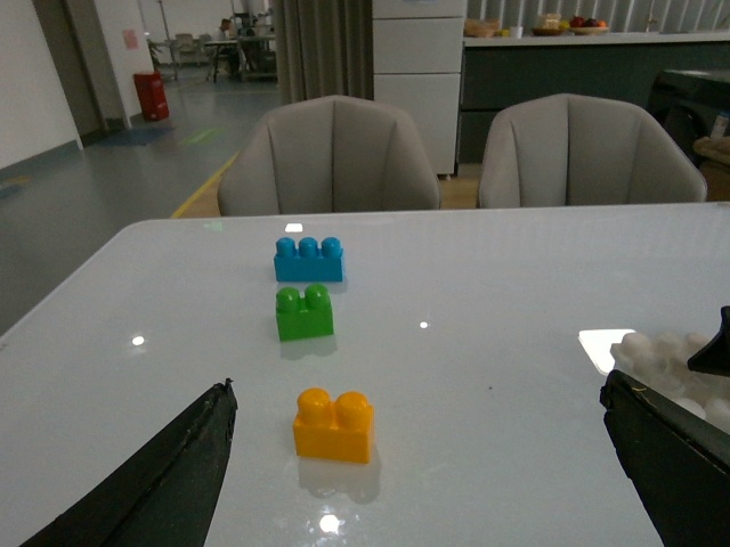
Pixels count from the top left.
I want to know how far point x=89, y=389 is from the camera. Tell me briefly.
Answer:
The depth is 48 centimeters.
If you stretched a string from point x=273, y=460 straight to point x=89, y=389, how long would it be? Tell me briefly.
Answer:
That's roughly 24 centimeters.
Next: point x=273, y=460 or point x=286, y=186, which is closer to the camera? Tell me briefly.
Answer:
Point x=273, y=460, by the look of it.
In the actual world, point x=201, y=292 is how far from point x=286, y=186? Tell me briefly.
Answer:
Estimated: 47 centimeters.
